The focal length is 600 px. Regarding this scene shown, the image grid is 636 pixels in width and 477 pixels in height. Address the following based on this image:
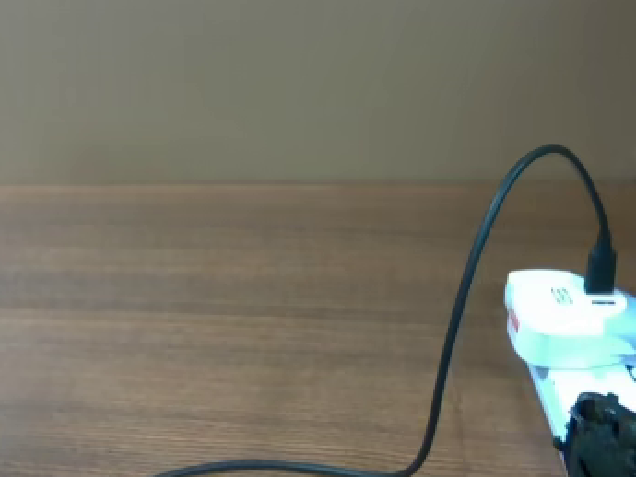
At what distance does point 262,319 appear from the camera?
1.411 ft

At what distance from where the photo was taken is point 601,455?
3.55 inches

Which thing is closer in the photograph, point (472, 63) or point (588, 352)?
point (588, 352)

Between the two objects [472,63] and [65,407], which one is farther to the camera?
[472,63]

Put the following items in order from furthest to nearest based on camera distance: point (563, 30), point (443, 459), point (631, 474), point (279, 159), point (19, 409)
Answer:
point (279, 159)
point (563, 30)
point (19, 409)
point (443, 459)
point (631, 474)

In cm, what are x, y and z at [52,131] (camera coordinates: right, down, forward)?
(-28.7, -11.5, 62.3)

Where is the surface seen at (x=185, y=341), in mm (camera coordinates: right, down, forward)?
(-91, 70, 409)

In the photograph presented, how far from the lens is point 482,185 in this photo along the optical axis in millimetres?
627

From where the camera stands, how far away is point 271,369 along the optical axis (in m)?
0.385

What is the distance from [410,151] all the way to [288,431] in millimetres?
366

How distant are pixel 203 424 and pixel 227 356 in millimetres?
59

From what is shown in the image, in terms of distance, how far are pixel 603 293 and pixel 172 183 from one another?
44.8cm

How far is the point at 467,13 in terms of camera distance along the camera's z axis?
0.556 m

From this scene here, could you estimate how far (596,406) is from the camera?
9.2cm

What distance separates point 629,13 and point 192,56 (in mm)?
413

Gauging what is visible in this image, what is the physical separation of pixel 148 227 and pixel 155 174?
108 millimetres

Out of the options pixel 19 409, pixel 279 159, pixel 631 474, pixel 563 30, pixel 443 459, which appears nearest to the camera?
pixel 631 474

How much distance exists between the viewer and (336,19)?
55.9cm

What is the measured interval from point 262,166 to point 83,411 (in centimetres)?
34.6

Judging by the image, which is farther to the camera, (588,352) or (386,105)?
(386,105)

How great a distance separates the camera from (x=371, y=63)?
0.580 meters

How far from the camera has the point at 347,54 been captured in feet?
1.891

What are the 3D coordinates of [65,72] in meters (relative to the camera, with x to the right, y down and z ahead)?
(-0.260, -0.171, 0.590)
